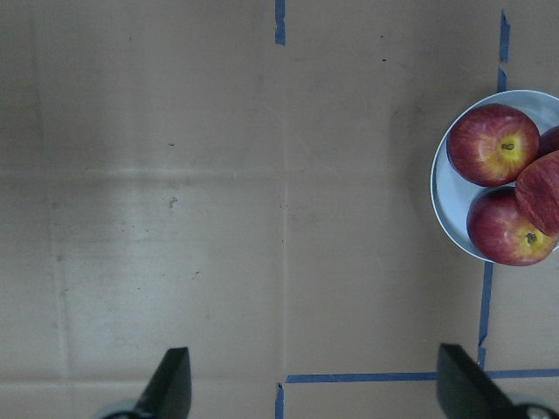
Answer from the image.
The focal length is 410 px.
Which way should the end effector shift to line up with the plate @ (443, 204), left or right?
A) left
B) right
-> B
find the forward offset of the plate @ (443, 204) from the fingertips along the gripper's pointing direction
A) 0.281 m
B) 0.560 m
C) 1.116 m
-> A
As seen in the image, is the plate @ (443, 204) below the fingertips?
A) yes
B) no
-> B
